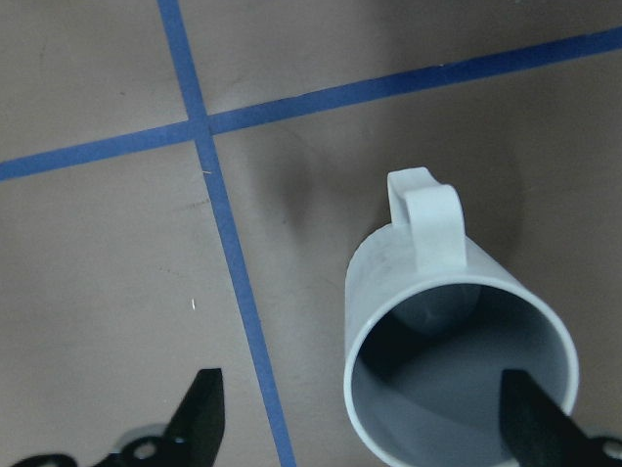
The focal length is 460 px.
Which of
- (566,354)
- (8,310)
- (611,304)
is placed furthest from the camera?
(8,310)

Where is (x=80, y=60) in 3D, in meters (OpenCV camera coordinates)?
(-0.117, -0.088, 0.234)

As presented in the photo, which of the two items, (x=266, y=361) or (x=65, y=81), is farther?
(x=266, y=361)

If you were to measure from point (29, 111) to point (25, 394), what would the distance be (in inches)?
7.22

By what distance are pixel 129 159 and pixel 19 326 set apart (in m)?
0.134

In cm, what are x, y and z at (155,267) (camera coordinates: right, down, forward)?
(-9.1, 2.0, 26.8)

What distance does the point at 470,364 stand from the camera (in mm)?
225

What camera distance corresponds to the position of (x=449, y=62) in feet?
0.732

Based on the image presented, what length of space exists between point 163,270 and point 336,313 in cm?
10.4

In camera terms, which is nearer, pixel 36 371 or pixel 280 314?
pixel 280 314

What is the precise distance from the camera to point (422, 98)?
22.9 cm

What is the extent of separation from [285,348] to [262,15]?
18.5cm

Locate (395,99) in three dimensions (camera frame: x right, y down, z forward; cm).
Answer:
(4.3, -6.8, 23.0)

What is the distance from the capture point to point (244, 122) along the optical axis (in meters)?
0.239

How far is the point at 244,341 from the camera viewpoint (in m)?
0.279

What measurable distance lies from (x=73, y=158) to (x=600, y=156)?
27.9cm

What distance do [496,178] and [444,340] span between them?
0.299 ft

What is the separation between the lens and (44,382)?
29.8cm

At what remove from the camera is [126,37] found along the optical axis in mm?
229

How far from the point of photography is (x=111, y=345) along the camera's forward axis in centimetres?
28.6

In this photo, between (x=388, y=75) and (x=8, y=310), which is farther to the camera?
(x=8, y=310)

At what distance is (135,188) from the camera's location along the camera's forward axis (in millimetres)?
253

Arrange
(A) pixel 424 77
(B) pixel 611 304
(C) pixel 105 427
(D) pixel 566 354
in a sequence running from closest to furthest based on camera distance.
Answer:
(D) pixel 566 354
(A) pixel 424 77
(B) pixel 611 304
(C) pixel 105 427
